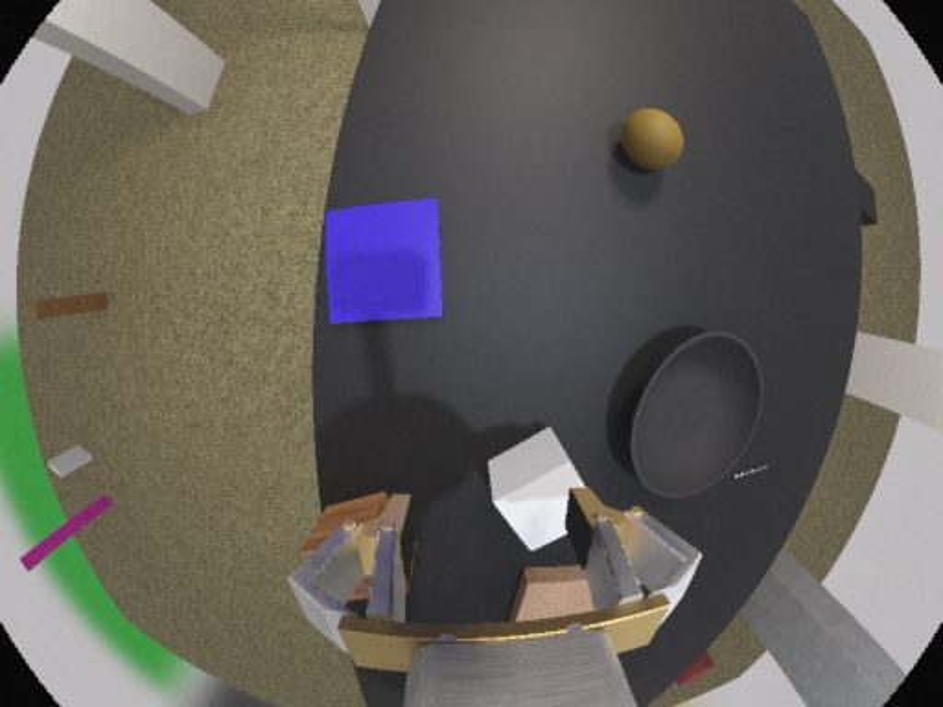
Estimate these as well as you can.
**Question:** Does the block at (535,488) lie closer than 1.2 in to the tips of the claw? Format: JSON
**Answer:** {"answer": false}

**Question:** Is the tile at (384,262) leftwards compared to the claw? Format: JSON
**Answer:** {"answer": true}

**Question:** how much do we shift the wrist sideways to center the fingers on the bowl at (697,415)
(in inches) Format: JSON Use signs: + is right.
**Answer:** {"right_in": 6.7}

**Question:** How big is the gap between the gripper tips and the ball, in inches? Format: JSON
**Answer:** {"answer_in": 8.9}

